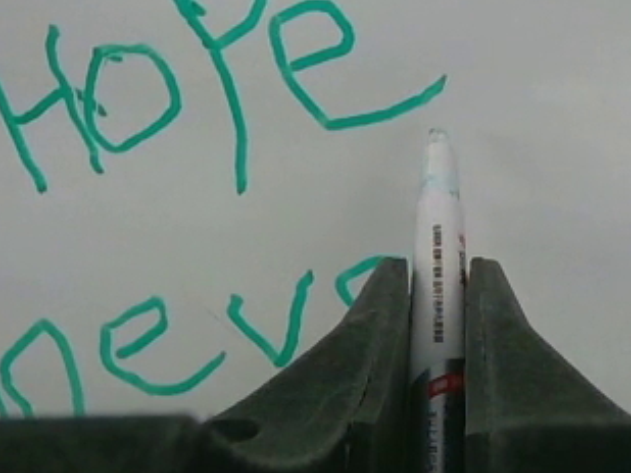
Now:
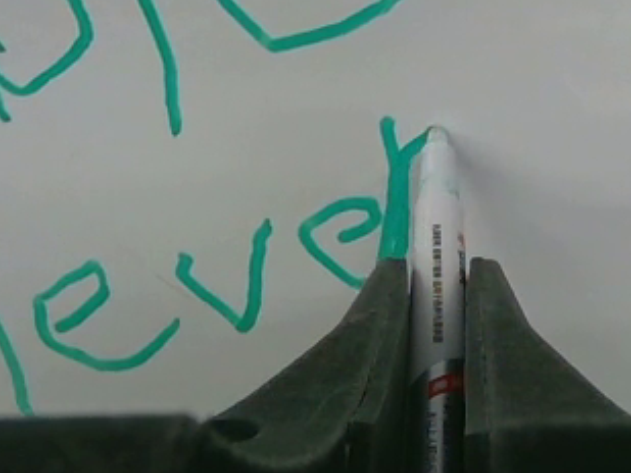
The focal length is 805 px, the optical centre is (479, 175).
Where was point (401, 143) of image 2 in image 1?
hidden
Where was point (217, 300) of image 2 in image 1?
[260, 338]
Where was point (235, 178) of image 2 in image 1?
[287, 233]
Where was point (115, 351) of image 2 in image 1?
[166, 377]
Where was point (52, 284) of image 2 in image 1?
[119, 315]
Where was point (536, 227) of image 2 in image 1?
[537, 290]
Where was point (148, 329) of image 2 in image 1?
[197, 359]
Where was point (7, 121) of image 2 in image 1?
[100, 173]
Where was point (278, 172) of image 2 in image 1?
[324, 230]
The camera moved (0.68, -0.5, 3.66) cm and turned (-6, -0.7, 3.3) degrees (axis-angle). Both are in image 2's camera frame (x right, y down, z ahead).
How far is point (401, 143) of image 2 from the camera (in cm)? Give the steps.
Match in image 1: hidden, so can't triangulate
Estimated depth: about 18.7 cm
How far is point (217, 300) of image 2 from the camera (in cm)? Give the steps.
Match in image 1: (260, 338)
Lens distortion: small
With the camera's turn undone = (260, 338) rotated by (6, 0.7, -3.3) degrees = (281, 263)
Parallax in x = 281 - 217 = 64 px
Pixels from centre = 281 - 479 = -198 px
Depth = (focal length * move right - pixels from centre * move ahead) / parallax = (805 * 0.68 - (-198) * 3.66) / 64 = (547.4 - (-724.68)) / 64 = 1272.08 / 64 = 19.9 cm
